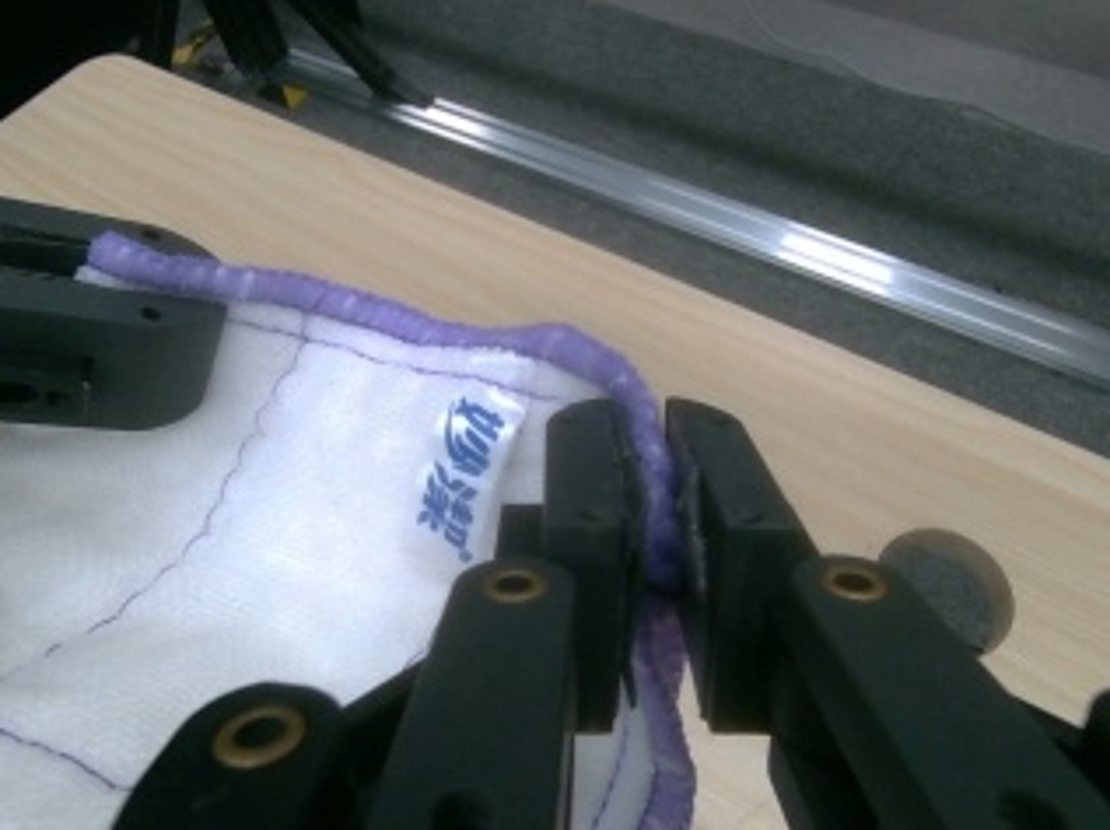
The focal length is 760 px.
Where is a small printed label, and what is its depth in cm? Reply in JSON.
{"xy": [481, 418], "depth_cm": 9.9}
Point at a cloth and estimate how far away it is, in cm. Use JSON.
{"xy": [131, 572], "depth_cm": 10.7}
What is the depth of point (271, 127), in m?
0.43
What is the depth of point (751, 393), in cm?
32.7
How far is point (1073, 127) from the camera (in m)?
1.23
